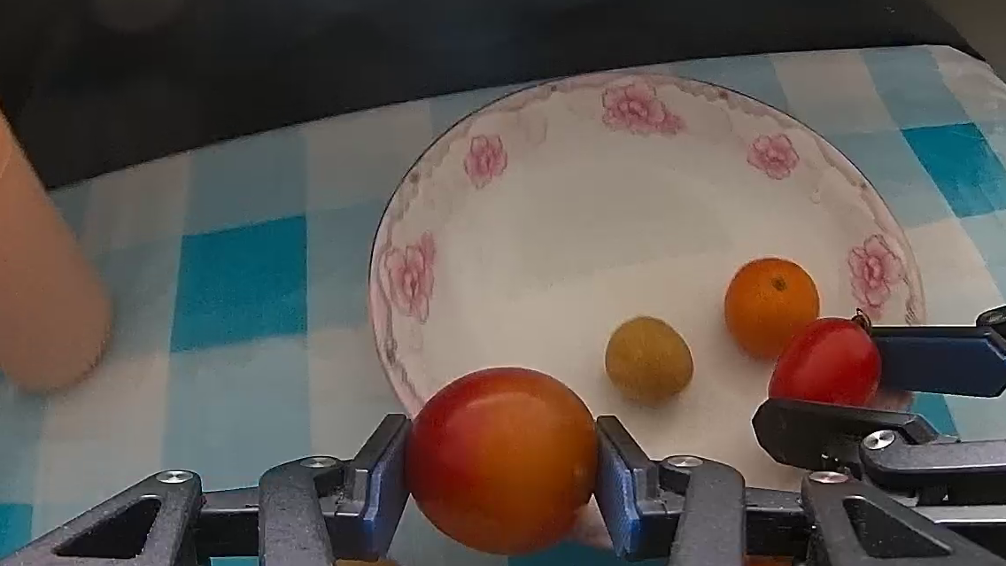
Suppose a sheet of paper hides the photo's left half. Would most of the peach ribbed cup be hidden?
Yes
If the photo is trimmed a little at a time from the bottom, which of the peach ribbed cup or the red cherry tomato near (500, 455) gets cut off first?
The red cherry tomato
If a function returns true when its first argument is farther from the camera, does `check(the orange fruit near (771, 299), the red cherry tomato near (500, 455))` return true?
Yes
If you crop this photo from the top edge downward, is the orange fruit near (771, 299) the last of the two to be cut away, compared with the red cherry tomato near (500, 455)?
No
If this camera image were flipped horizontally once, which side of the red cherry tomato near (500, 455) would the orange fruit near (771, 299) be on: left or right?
Left
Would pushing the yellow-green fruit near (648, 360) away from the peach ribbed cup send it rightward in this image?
Yes
